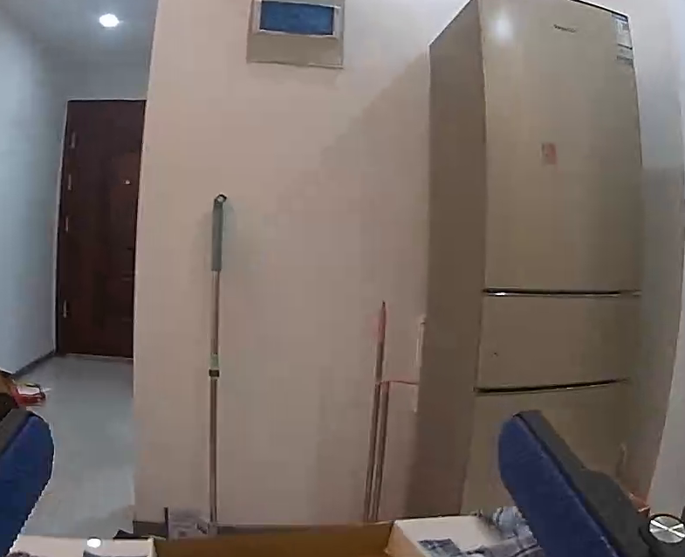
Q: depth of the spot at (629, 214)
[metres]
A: The spot at (629, 214) sits about 1.34 metres away.
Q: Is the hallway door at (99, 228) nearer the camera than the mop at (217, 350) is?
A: no
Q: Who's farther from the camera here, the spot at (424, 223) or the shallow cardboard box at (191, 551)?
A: The spot at (424, 223) is deeper.
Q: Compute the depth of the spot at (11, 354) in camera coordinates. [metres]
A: Roughly 3.13 metres.
